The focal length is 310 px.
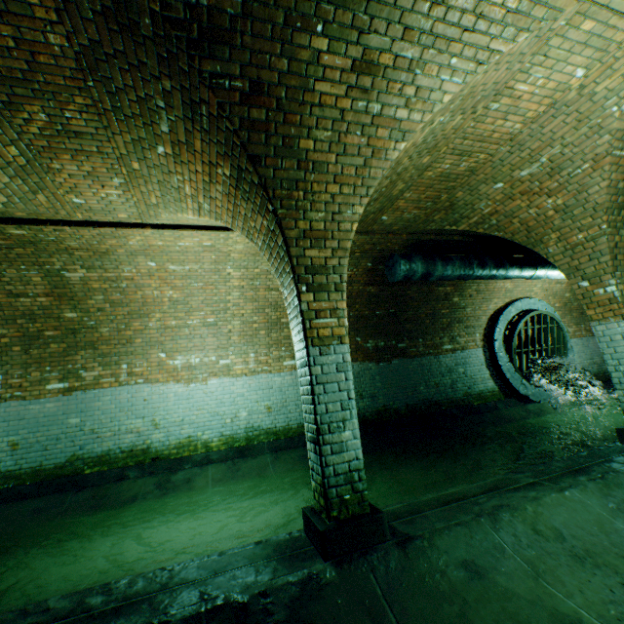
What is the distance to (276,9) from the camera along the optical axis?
2326mm

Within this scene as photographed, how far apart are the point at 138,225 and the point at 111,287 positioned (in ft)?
6.84

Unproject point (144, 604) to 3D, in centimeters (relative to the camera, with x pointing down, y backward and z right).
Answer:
(219, -234, -125)

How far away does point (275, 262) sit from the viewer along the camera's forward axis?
362cm

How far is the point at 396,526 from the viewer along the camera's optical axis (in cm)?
303

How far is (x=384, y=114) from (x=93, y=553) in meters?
6.62

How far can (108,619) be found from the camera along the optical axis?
2215 mm

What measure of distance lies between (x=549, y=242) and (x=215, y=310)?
6794mm

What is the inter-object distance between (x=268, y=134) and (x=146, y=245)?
12.9 ft

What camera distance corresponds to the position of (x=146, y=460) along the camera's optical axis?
666 centimetres

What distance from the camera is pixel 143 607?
2.29m

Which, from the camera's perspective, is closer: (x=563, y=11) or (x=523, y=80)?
(x=563, y=11)

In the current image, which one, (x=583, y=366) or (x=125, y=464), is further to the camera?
(x=583, y=366)

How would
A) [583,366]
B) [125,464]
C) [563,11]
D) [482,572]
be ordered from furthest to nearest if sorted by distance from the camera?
[583,366]
[125,464]
[563,11]
[482,572]

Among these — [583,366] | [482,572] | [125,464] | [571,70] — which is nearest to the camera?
[482,572]

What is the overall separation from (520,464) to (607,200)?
14.4ft

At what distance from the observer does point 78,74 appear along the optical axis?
2.79 meters

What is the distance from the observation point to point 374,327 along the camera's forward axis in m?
8.94

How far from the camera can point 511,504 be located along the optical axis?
126 inches

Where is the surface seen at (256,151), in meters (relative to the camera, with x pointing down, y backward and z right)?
(-1.47, -2.87, -0.51)

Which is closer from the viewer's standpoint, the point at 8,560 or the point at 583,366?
the point at 8,560

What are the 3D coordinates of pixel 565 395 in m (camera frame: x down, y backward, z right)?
(2.80, -10.48, 8.50)

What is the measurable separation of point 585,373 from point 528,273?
6.29 m
